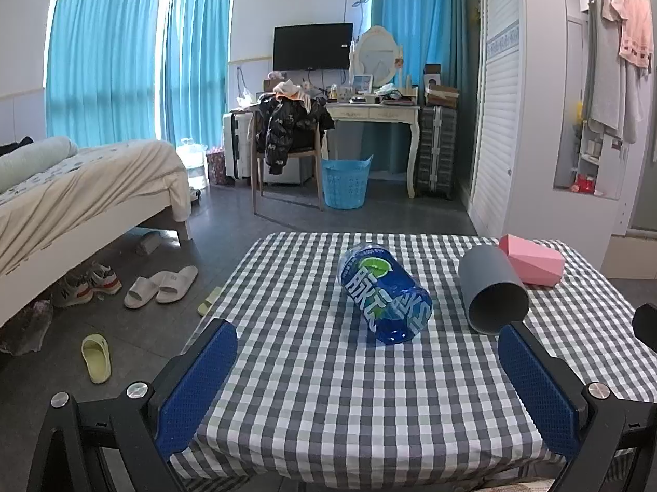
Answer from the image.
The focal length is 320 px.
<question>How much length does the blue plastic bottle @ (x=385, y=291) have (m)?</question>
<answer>My estimate is 0.120 m.</answer>
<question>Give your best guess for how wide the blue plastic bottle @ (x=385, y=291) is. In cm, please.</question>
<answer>My estimate is 6.2 cm.</answer>
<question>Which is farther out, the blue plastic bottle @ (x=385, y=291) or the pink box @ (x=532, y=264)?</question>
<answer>The pink box is more distant.</answer>
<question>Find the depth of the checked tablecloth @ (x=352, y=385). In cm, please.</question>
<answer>Estimated at 26.1 cm.</answer>
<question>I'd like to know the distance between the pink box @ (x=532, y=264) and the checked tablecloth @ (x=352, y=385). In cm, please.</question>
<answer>Best guess: 28.6 cm.</answer>
